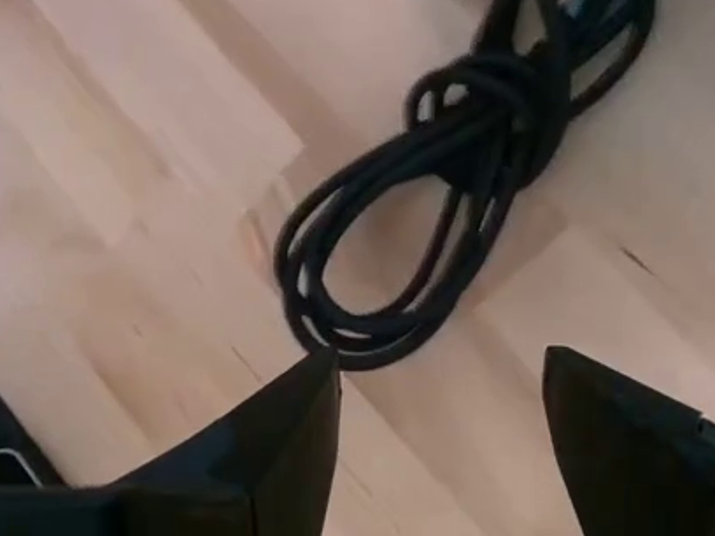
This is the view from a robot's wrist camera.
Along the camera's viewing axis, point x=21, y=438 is 268 millimetres out.
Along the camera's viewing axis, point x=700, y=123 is 147 millimetres out.
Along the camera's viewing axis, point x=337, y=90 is 188 millimetres out.
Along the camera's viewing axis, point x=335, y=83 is 188 millimetres out.
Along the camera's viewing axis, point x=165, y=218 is 223 millimetres out.
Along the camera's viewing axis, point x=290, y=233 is 172 millimetres out.
